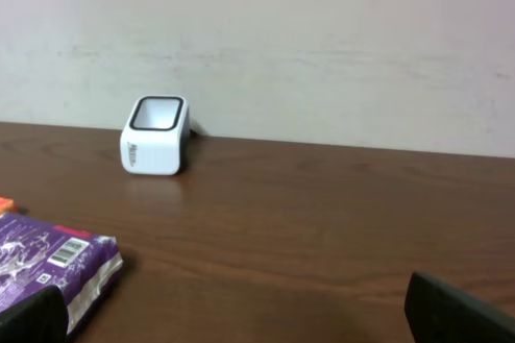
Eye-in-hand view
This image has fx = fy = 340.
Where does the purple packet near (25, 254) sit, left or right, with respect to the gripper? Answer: Left, as far as I can tell.
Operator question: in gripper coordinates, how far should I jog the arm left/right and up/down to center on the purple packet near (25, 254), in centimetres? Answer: It's 16.1 cm left and 8.8 cm down.
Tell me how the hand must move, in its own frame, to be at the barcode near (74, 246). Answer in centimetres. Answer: The gripper should go 12.8 cm left, 9.1 cm down and 16.2 cm forward.
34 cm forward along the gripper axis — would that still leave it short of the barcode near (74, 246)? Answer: Nope.
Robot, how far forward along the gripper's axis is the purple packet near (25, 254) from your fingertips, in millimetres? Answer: Still 146 mm.
